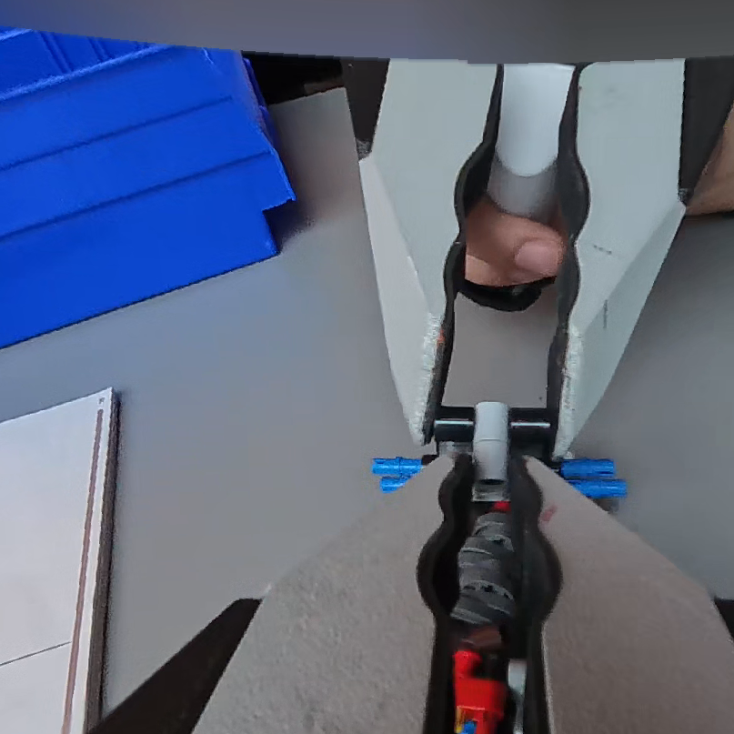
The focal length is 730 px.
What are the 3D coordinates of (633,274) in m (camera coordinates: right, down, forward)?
(0.058, -0.019, 0.157)

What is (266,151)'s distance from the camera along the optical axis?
1.227 ft

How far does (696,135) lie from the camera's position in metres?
0.171

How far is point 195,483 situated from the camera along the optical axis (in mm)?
293

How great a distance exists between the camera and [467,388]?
29.0 cm

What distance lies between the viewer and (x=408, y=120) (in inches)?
7.03

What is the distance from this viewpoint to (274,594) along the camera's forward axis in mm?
95

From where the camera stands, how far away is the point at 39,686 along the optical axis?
0.233 m

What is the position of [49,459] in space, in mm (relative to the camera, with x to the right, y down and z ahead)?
(-124, 41, 322)

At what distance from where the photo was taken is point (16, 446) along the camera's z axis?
1.101 feet

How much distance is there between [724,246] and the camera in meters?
0.315
